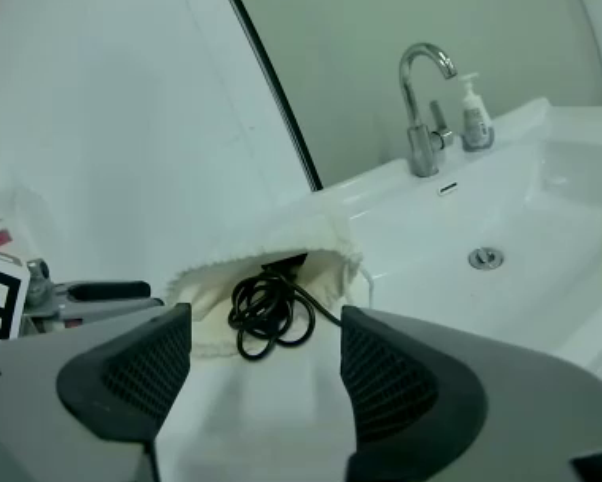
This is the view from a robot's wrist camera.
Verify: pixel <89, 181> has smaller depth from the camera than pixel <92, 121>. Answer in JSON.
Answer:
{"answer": false}
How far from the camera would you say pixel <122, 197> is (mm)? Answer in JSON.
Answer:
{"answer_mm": 548}
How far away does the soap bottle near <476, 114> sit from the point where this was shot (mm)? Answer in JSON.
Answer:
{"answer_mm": 439}
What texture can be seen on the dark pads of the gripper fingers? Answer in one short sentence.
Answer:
The pads have a grid-like pattern of small raised or recessed shapes.
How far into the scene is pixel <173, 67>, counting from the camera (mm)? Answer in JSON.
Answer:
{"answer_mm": 411}
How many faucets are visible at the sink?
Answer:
One faucet
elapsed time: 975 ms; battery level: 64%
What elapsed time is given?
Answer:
975 ms
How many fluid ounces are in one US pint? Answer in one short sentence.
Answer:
One US pint is 16 US fluid ounces.
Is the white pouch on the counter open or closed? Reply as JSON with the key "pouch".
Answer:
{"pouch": "open"}
